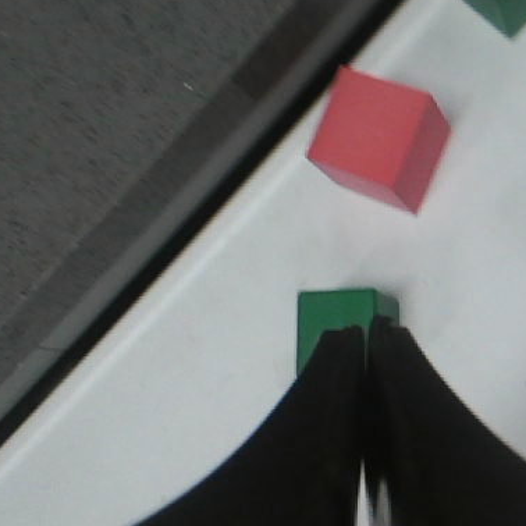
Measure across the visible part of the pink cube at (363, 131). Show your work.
Actual span: about 7.5 cm
Edge pixels: (324, 116), (437, 159)
Span in pixels = sqrt((437 - 324)^2 + (159 - 116)^2) = 121 px
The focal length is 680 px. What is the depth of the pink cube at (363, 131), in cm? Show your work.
Depth = focal length * actual span / span in pixels = 680 * 7.5 / 121 = 42.1 cm
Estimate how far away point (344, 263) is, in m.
0.444
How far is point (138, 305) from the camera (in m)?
0.492
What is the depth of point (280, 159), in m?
0.479
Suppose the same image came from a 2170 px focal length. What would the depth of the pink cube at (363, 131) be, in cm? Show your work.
Depth = focal length * actual span / span in pixels = 2170 * 7.5 / 121 = 134.5 cm
